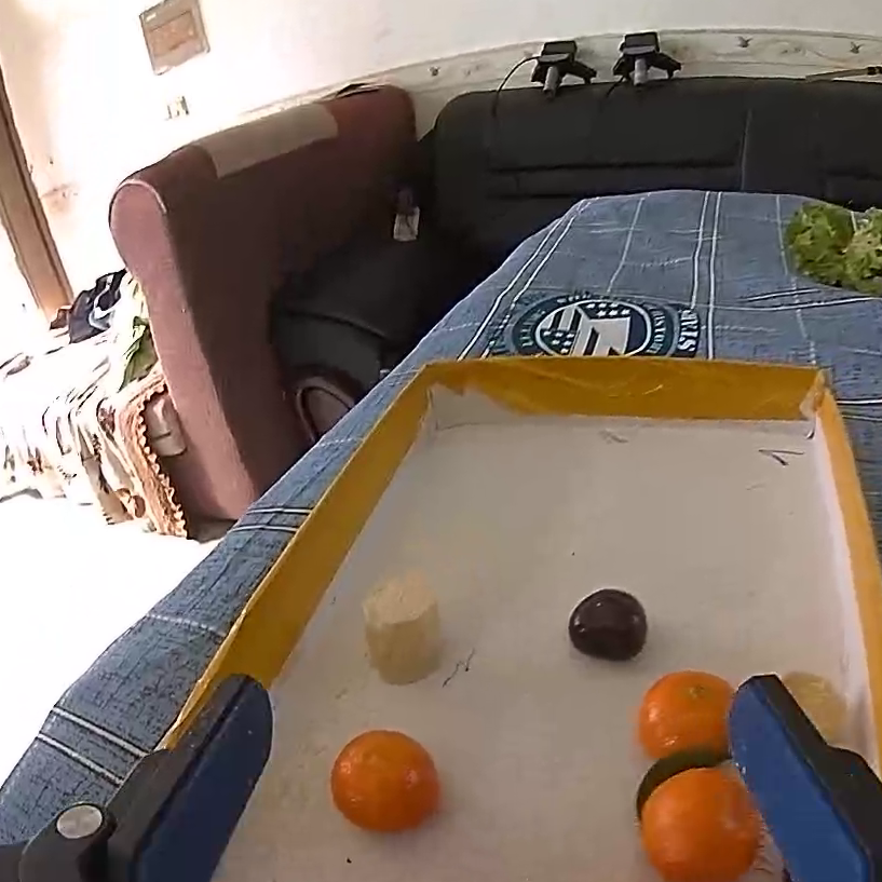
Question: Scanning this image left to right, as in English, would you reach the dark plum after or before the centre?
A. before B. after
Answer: B

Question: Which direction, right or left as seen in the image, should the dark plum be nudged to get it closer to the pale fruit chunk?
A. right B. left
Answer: B

